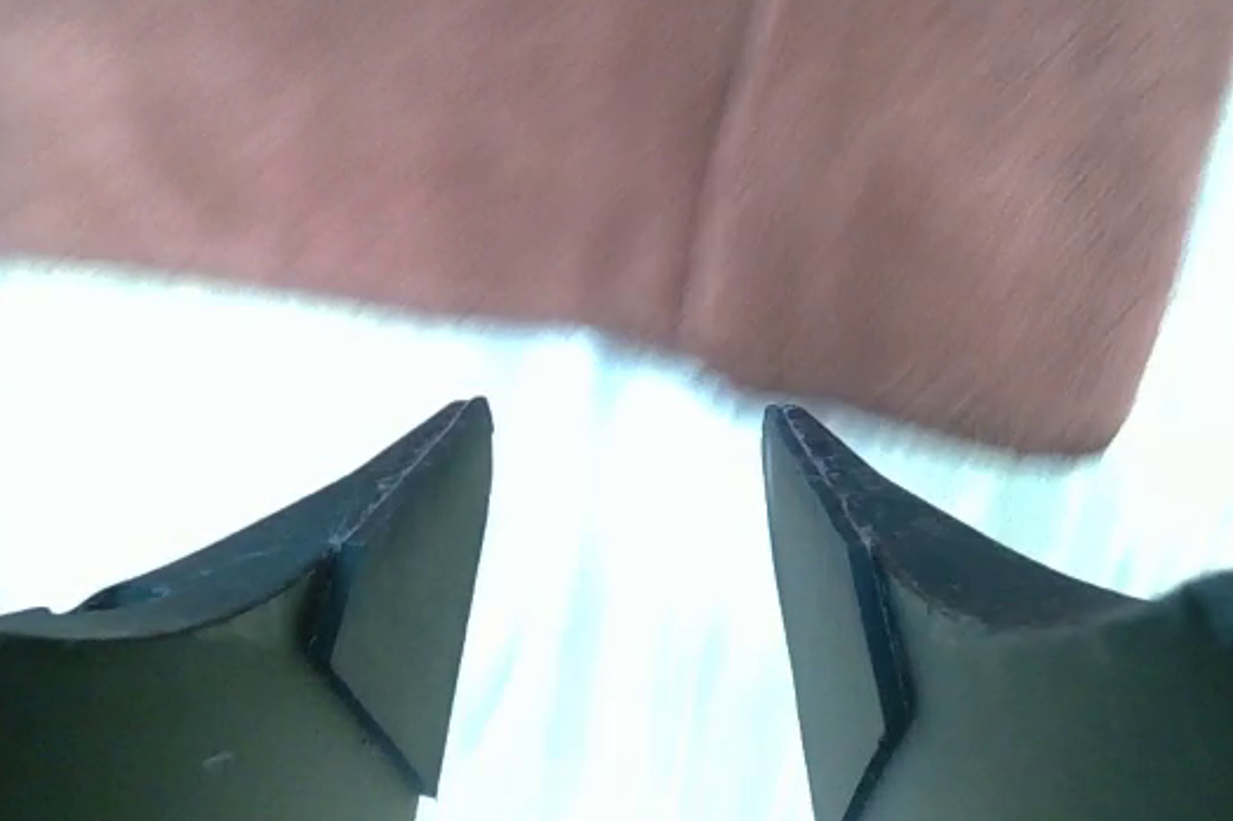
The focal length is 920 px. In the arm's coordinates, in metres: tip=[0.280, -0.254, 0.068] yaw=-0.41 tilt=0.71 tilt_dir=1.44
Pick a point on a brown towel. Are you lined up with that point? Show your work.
Brown towel: at (671, 45)
Where the gripper would land if lowered straight down: (691, 341)
Error right in the image ≈ -0.004 m
Error up in the image ≈ 0.062 m
Image right, in the arm's axes = (cos(yaw), sin(yaw)) = (cos(-0.41), sin(-0.41)) = (0.917, -0.399)
Image up, in the arm's axes = (-sin(yaw), cos(yaw)) = (0.399, 0.917)
Move = error right × image right + error up × image up = -0.004 × (0.917, -0.399) + 0.062 × (0.399, 0.917) = (0.021, 0.058) m
New position = tip + move = (0.280, -0.254) + (0.021, 0.058) = (0.301, -0.196) m
Length of the move = √(0.021² + 0.058²) = 0.062 m
Lined up (within 0.02 m)? 0.062 ≥ 0.02, so no
